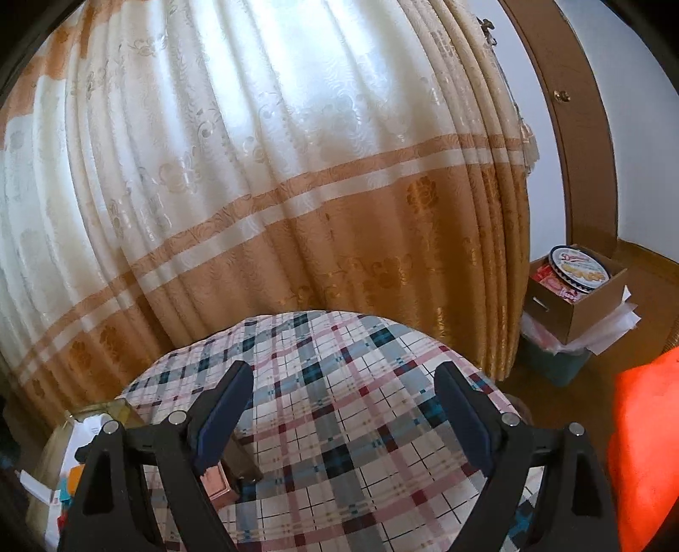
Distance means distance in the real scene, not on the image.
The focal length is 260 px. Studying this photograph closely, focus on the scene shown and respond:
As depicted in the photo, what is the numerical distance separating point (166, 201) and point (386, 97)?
487 millimetres

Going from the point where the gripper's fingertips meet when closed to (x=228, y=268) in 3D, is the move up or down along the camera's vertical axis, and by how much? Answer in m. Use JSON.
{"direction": "up", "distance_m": 0.079}

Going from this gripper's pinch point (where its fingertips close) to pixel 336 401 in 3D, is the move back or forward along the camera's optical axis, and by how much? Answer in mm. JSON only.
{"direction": "forward", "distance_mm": 87}

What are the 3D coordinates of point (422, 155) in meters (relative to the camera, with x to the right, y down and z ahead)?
(0.174, -0.300, 0.494)

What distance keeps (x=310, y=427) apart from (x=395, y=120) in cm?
57.2

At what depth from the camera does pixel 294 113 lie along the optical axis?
392 millimetres

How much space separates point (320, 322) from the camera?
33.5cm

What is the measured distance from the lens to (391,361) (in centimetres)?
23.3

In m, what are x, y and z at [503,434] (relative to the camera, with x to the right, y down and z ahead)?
(0.051, 0.045, 0.062)

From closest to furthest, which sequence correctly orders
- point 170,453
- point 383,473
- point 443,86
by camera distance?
point 170,453, point 383,473, point 443,86

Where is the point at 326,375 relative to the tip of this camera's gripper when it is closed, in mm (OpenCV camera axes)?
(-17, 46, 120)

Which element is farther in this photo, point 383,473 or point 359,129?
point 359,129

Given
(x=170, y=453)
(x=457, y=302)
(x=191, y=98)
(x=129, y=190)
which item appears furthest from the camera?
(x=457, y=302)

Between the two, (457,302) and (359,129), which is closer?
(359,129)

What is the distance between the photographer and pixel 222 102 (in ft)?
1.123

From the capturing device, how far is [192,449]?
59mm

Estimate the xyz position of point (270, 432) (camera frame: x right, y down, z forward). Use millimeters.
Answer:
(-65, 126, 206)

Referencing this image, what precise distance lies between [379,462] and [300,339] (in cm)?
19.1

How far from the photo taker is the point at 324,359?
0.270 m

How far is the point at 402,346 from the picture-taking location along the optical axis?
24.3 centimetres

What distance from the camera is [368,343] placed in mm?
265

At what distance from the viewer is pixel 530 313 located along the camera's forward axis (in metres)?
0.676

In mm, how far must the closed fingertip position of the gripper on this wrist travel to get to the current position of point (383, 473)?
88

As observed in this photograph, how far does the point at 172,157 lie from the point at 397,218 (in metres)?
0.450

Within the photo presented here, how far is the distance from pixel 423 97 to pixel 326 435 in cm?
57.1

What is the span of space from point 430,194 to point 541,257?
1.745ft

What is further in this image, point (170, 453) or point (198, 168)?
point (198, 168)
